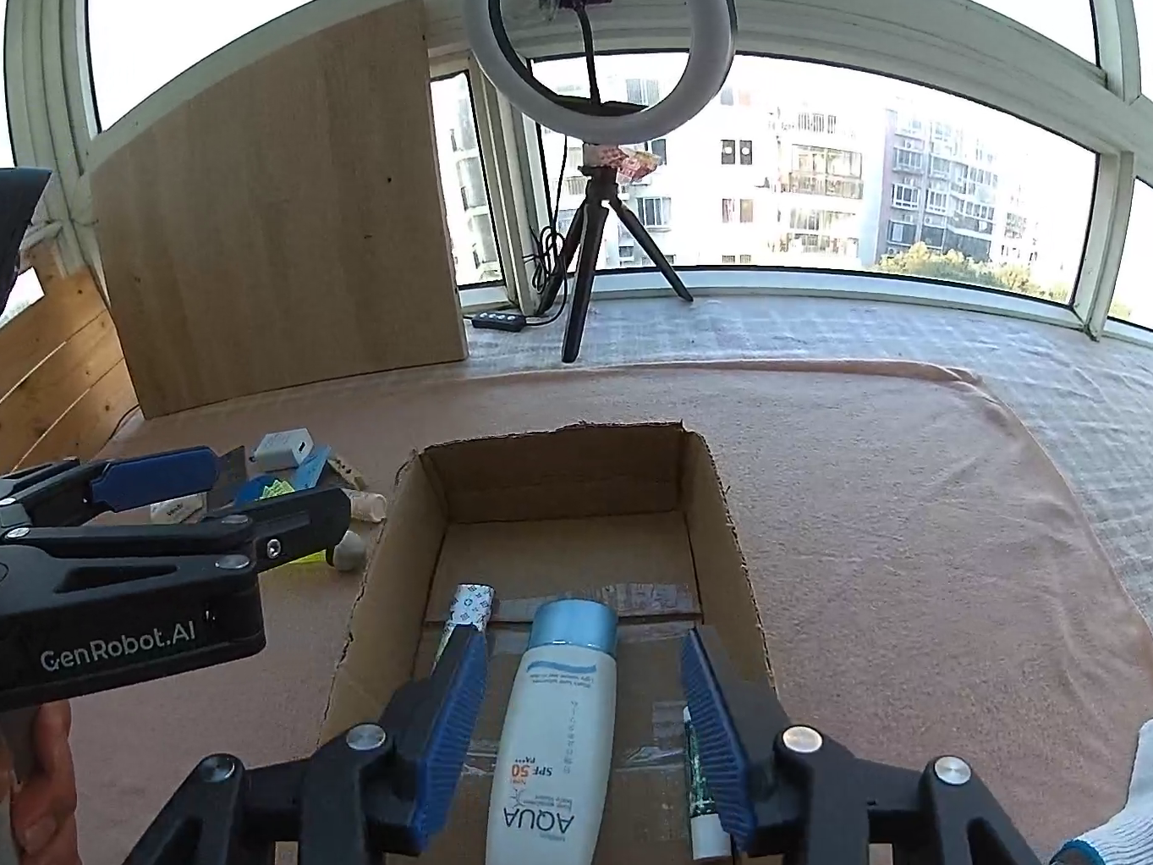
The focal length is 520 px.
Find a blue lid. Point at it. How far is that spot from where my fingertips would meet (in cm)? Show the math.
Where the fingertips would meet: at (585, 647), depth ≈ 12.9 cm
Blue lid: at (562, 621), depth ≈ 24.4 cm
Forward = object depth - fingertip depth = 24.4 - 12.9 = 11.5 cm
Right of the fingertips ≈ -1.0 cm
Down from the fingertips ≈ 2.0 cm
Straight-line distance = √(forward² + right² + down²) = √(11.5² + (-1.0)² + 2.0²) = 11.7 cm
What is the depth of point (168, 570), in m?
0.083
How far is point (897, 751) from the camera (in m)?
0.197
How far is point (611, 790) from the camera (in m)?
0.206
